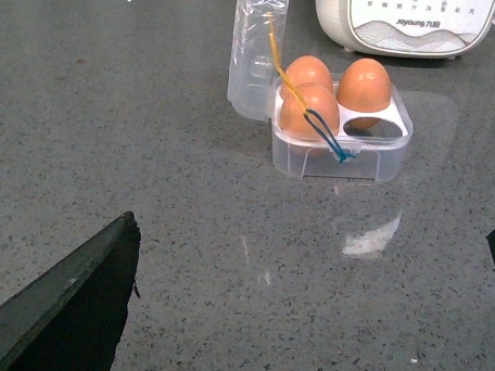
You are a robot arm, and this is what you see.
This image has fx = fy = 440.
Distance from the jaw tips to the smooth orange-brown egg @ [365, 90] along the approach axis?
22.3 centimetres
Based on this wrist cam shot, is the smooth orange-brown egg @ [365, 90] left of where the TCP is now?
no
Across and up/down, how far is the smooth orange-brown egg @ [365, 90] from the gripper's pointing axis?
5.8 centimetres to the right / 6.3 centimetres down
